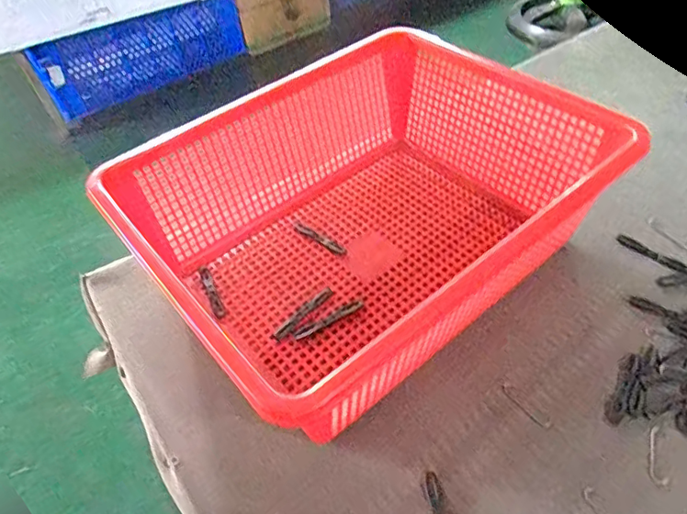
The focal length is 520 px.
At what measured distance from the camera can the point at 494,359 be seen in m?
0.436

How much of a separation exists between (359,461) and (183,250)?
0.898ft

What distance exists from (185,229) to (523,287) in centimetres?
33.0

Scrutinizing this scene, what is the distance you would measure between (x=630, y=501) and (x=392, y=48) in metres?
0.485

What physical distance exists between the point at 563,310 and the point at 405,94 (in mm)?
313

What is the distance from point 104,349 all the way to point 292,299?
181 millimetres

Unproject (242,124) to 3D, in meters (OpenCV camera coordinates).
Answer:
(-0.102, -0.135, 0.531)

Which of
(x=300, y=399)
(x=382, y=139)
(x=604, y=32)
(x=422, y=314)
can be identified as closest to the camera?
(x=300, y=399)

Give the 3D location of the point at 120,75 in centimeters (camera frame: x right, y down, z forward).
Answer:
(-109.4, -89.1, 257.4)

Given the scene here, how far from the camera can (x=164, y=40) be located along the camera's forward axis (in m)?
2.521

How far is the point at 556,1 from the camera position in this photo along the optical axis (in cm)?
245.3

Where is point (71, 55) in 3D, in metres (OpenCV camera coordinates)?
(-1.177, -0.871, 2.264)

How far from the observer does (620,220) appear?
53.4cm

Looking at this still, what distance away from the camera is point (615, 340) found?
440 mm

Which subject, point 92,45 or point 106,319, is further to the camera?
point 92,45

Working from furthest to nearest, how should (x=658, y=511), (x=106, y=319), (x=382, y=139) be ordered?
(x=382, y=139), (x=106, y=319), (x=658, y=511)

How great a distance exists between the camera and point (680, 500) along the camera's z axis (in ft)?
1.164

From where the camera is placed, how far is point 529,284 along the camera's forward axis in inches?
19.06

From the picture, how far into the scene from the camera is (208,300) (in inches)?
19.71

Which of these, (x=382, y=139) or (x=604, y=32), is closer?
(x=382, y=139)

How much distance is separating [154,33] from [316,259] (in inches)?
91.71

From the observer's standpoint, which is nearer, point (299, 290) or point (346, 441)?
point (346, 441)

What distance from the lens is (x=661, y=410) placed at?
0.394 meters
